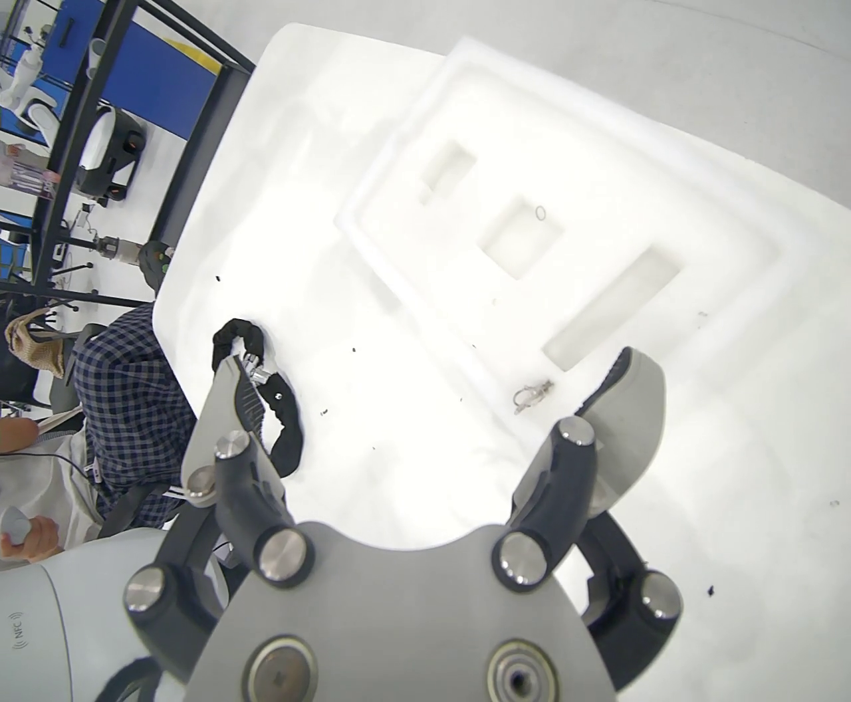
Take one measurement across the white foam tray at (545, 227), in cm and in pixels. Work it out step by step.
Physical span ≈ 23.7 cm
Edges: (434, 352), (663, 127)
Span in pixels = √((663 − 434)² + (352 − 127)²) = 321 px
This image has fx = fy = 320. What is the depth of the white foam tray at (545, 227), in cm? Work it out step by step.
Distance = focal length × physical span ÷ span in pixels = 320 × 23.7 ÷ 321 = 23.6 cm
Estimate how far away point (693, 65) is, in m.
0.687
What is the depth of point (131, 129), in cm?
223.4
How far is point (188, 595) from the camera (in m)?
0.064
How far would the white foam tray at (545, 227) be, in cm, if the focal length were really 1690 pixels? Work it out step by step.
Distance = focal length × physical span ÷ span in pixels = 1690 × 23.7 ÷ 321 = 124.8 cm
